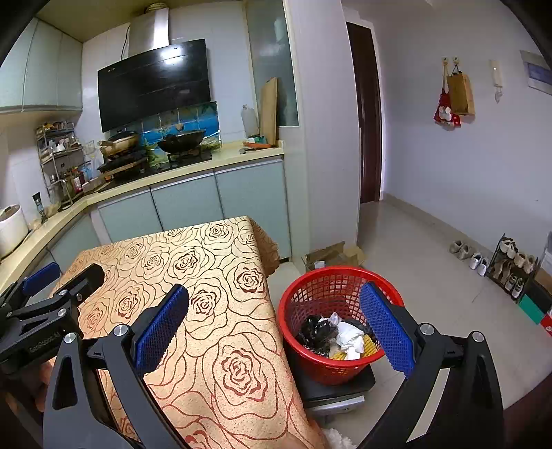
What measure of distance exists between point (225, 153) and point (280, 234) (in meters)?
0.612

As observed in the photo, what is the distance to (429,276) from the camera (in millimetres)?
1131

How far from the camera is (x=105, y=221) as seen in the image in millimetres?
935

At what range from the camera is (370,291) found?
0.328 ft

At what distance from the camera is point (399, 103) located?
157.4cm

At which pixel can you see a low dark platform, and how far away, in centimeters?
(338, 390), 32.0 centimeters

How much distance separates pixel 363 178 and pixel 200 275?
2135 mm

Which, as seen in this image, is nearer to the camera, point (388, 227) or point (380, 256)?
point (380, 256)

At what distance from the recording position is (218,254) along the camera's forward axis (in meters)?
0.468

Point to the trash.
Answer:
(345, 337)

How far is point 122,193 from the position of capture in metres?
0.922

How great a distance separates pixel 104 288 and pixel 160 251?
0.614 ft

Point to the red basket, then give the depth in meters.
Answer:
[311, 359], 0.235 meters

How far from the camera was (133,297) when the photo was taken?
34.8 centimetres

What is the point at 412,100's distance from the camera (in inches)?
55.56

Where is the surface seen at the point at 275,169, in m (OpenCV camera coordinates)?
(0.008, -0.321, 1.154)

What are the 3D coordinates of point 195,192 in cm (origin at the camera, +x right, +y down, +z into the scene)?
(-42.1, -18.0, 106.5)

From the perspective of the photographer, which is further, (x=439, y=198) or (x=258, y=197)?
(x=439, y=198)

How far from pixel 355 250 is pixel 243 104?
1300mm
